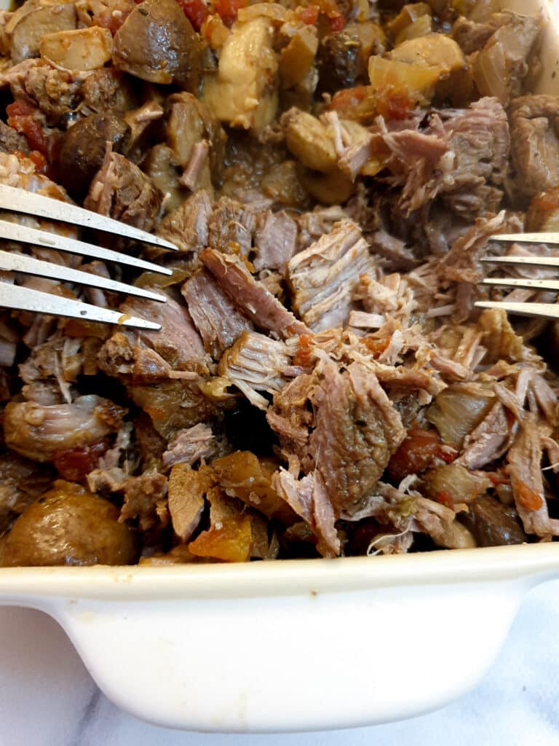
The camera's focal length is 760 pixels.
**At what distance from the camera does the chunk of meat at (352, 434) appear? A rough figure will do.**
214 millimetres

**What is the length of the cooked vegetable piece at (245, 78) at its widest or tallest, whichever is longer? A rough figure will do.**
41 millimetres

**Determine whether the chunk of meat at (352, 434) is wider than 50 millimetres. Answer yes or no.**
No

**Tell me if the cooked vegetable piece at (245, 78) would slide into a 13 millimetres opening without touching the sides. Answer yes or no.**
No

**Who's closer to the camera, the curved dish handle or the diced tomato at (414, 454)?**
The curved dish handle

